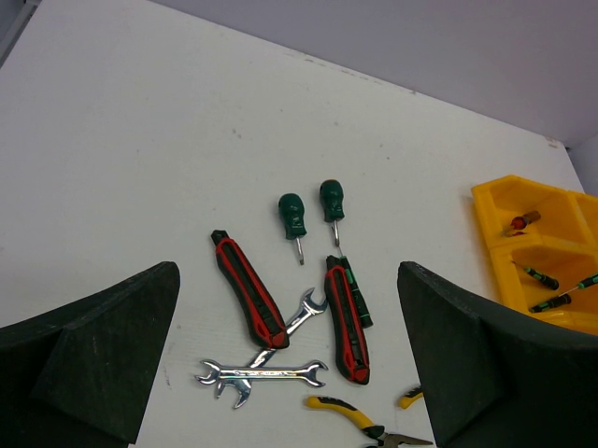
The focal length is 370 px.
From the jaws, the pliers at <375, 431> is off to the right as seen in the photo.
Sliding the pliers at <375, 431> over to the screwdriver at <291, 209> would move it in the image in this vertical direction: up.
